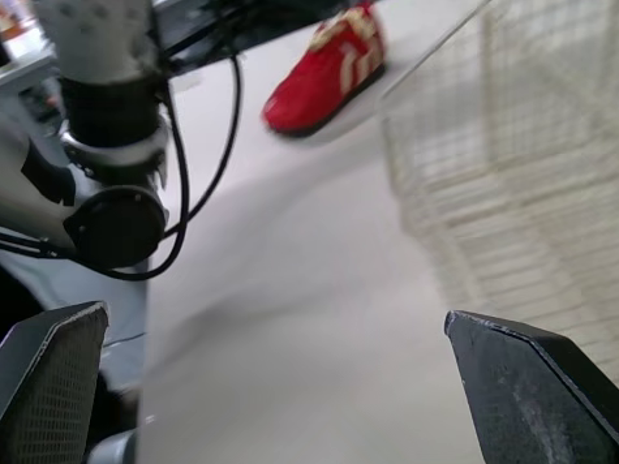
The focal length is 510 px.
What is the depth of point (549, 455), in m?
0.070
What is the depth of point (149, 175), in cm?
32.8
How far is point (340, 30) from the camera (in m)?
0.494
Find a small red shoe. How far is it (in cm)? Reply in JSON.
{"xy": [344, 59], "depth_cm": 49.7}
